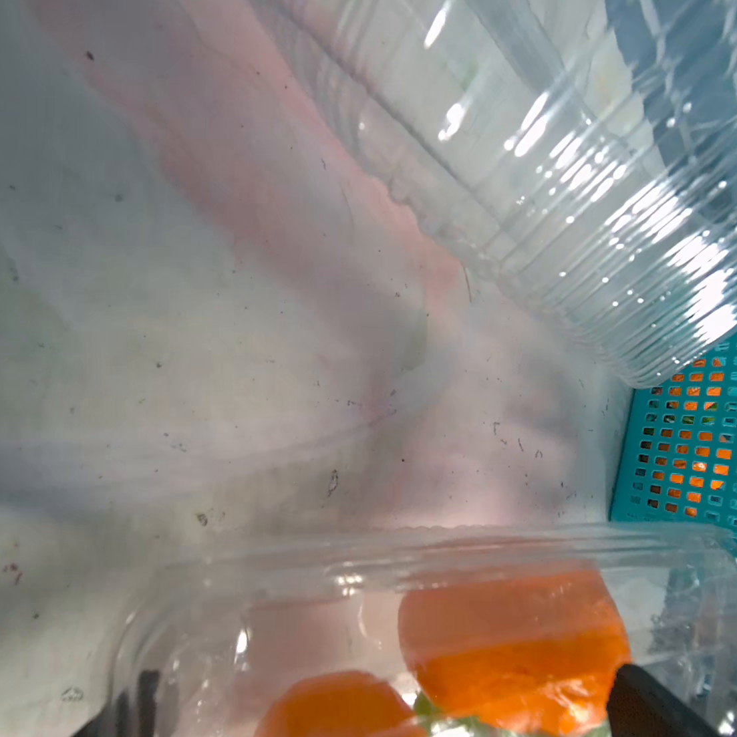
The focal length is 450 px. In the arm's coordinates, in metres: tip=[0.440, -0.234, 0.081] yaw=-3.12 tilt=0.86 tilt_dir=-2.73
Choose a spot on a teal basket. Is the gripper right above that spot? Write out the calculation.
Teal basket: pixel (714, 444)
Spot straight below the gripper: (237, 568)
Gap right in the image: about 0.329 m
Gap up in the image: about -0.008 m, ignoring height (the point only appears above the landing spot because of the viewpoint)
Image right, in the arm's axes = (cos(yaw), sin(yaw)) = (cos(-3.12), sin(-3.12)) = (-1.000, -0.022)
Image up, in the arm's axes = (-sin(yaw), cos(yaw)) = (0.022, -1.000)
Move = gap right * image right + gap up * image up = 0.329 * (-1.000, -0.022) + (-0.008) * (0.022, -1.000) = (-0.329, 0.001) m
Target = tip + move = (0.440, -0.234) + (-0.329, 0.001) = (0.111, -0.233) m
Length of the move = sqrt((-0.329)^2 + 0.001^2) = 0.329 m
Lined up (within 0.02 m)? 0.329 >= 0.02, so no
